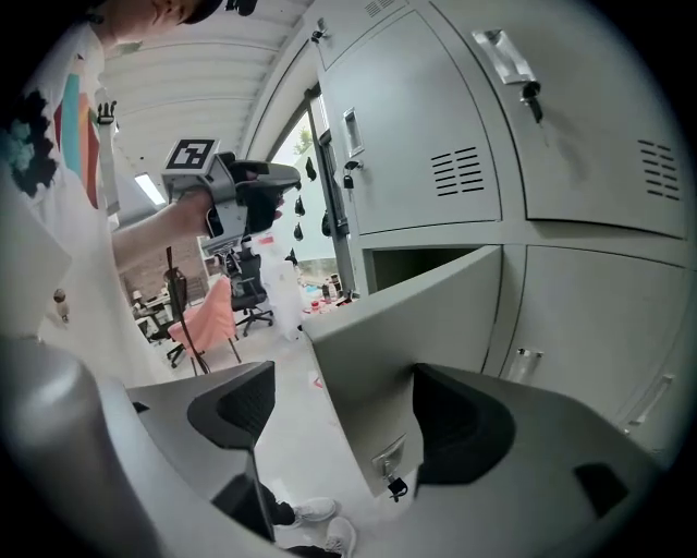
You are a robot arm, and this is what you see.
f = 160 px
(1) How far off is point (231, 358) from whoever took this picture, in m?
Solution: 1.49 m, roughly.
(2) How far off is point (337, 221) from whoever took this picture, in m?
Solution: 1.42 m, roughly.
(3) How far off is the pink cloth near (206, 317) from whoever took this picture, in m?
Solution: 1.20 m, roughly.
